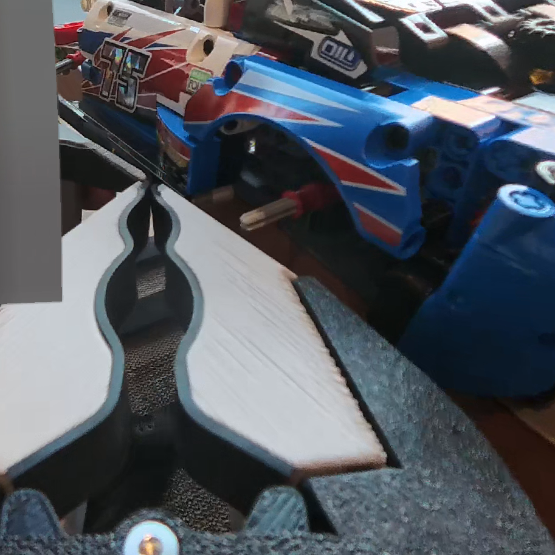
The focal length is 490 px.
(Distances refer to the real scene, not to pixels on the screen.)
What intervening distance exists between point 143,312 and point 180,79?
0.874 meters

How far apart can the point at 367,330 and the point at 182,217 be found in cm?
4.9

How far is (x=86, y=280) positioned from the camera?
0.296 ft

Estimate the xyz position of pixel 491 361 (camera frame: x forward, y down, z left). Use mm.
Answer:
(101, 14, -36)

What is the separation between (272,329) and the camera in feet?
0.291

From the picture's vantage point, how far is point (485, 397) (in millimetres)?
118

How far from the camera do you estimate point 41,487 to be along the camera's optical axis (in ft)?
0.200

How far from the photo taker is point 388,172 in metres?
0.097

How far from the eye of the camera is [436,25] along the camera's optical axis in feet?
0.403

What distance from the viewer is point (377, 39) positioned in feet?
0.353

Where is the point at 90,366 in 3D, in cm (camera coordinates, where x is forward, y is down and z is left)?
(7.4, 1.4, 3.0)

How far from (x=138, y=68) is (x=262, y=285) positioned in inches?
4.05

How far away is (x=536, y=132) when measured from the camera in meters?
0.096

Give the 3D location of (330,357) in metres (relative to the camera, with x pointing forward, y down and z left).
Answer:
(0.086, 0.012, -0.007)

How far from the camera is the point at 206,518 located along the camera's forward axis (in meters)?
0.741
